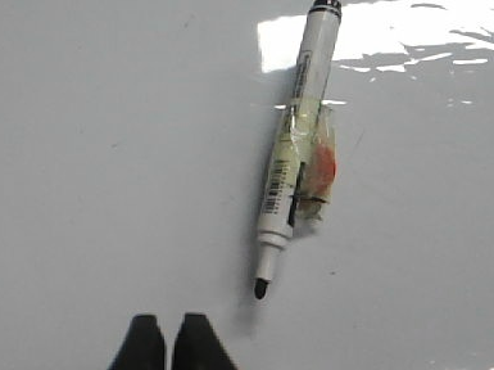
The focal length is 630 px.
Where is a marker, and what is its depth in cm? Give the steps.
Location: (291, 154)
Edges: (275, 143), (312, 152)
Apparent span = sqrt((312 - 275)^2 + (152 - 143)^2) = 38 px
True span: about 1.6 cm
Distance from the camera = focal length * true span / apparent span = 630 * 1.6 / 38 = 26.5 cm
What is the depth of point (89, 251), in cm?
28.0
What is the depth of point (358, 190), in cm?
28.2
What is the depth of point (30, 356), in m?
0.268
